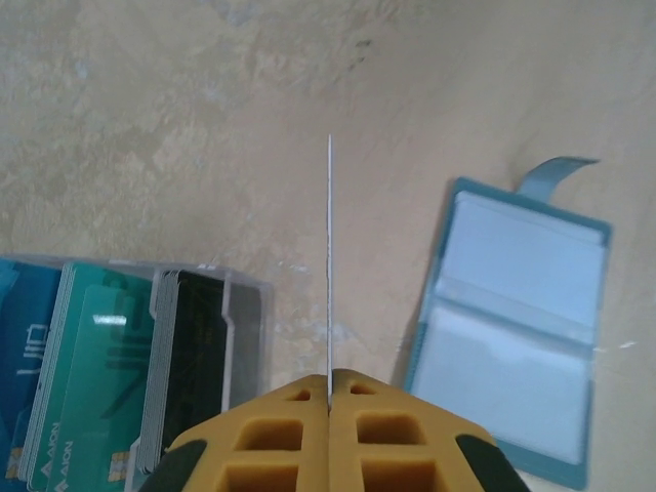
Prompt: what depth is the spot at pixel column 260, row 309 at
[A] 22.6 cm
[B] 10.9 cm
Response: A

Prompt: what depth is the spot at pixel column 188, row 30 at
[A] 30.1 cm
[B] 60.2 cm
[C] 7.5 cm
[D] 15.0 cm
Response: A

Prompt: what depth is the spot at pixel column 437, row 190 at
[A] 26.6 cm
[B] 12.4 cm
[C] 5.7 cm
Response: A

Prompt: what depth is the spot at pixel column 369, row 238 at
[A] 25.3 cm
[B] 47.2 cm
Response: A

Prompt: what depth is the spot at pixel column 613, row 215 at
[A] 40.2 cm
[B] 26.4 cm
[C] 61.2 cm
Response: B

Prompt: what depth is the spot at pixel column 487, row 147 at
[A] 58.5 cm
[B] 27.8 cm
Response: B

